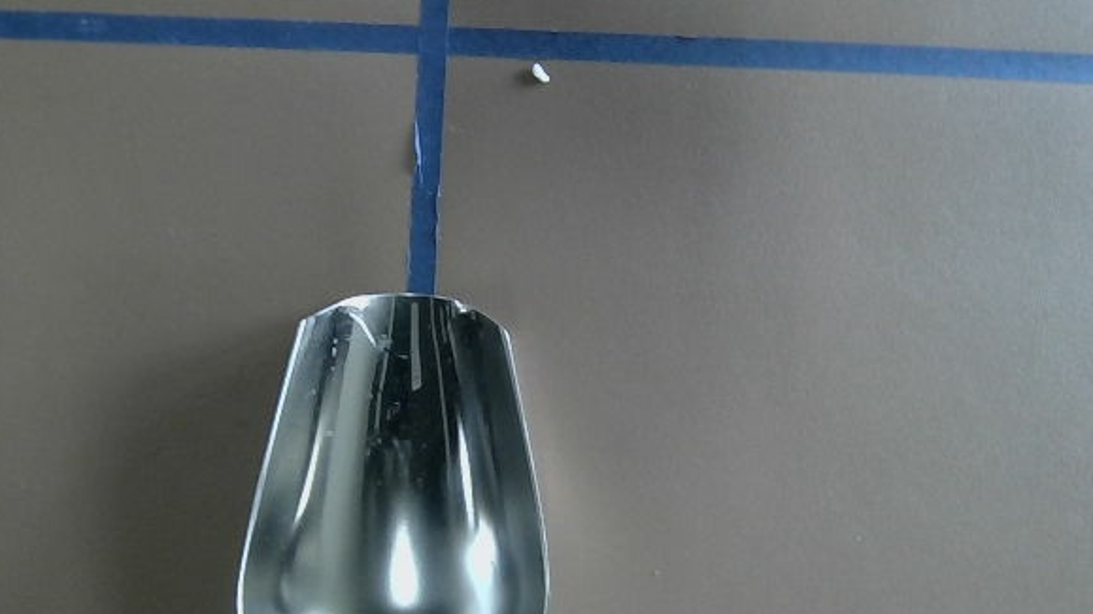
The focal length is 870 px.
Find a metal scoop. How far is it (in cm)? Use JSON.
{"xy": [397, 546], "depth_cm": 28.7}
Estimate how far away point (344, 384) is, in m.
0.291
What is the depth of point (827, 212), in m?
0.306
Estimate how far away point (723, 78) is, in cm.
30.4
